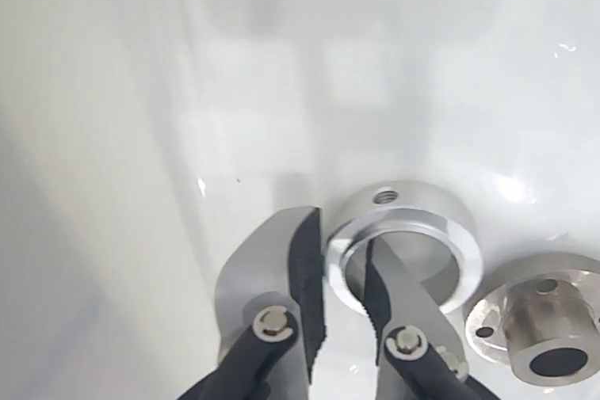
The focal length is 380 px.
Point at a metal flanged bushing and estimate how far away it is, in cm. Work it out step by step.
Location: (548, 315)
Endpoints: (515, 374), (584, 256)
Size in pixels = √((584 - 515)² + (374 - 256)²) = 137 px
Actual size ≈ 4.6 cm
Distance = focal length · actual size / size in pixels = 380 · 4.6 / 137 = 12.8 cm
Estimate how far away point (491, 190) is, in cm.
11.3
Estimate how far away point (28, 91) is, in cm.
10.7
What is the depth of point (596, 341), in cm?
11.7
